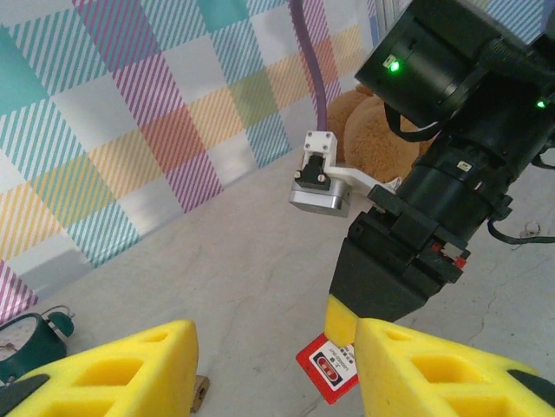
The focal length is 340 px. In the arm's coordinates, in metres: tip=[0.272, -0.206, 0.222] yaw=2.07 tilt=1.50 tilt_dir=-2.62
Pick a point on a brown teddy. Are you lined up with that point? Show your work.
Brown teddy: pixel (368, 148)
Spot straight below the gripper: below the picture
Gap right in the picture ≈ 0.097 m
Gap up in the picture ≈ 0.350 m
Picture right, in the arm's axes = (cos(yaw), sin(yaw)) = (cos(2.07), sin(2.07)) = (-0.479, 0.878)
Picture up, in the arm's axes = (-sin(yaw), cos(yaw)) = (-0.878, -0.479)
Move = gap right × picture right + gap up × picture up = 0.097 × (-0.479, 0.878) + 0.350 × (-0.878, -0.479) = (-0.354, -0.082) m
Target = tip + move = (0.272, -0.206) + (-0.354, -0.082) = (-0.082, -0.288) m
Length of the move = √((-0.354)² + (-0.082)²) = 0.363 m
Lined up (within 0.02 m)? 0.363 ≥ 0.02, so no
